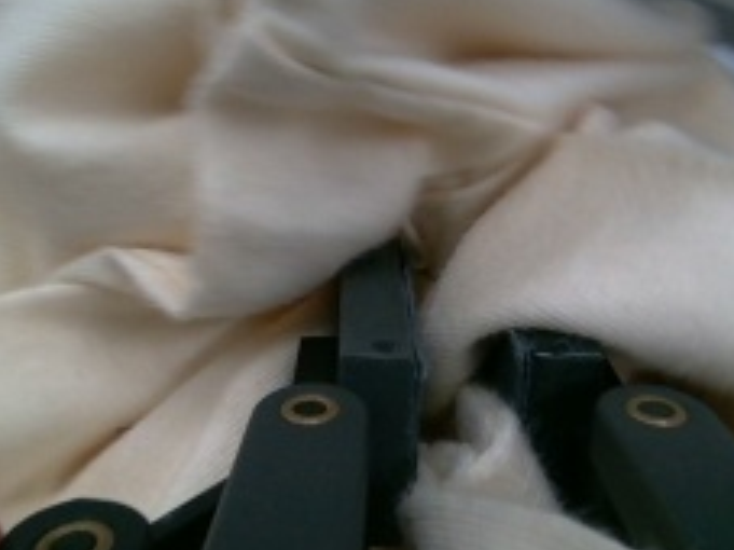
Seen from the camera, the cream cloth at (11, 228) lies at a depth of eleven centimetres.
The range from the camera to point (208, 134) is nine centimetres.
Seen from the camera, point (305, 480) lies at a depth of six centimetres.
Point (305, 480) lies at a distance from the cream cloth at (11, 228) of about seven centimetres.
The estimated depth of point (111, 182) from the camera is ten centimetres.
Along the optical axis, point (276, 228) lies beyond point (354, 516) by three centimetres.
